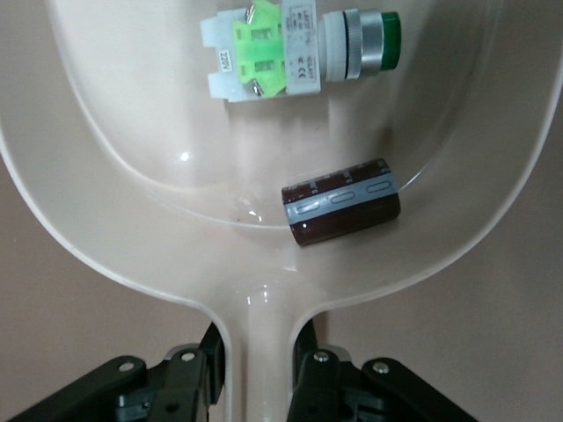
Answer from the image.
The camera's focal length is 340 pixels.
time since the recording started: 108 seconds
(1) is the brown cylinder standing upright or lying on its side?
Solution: it's lying on its side.
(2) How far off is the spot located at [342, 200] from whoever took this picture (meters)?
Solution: About 0.175 m.
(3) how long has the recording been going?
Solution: 108 seconds
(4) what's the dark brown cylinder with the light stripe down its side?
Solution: it looks like an electrolytic capacitor.
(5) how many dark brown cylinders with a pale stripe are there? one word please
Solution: one
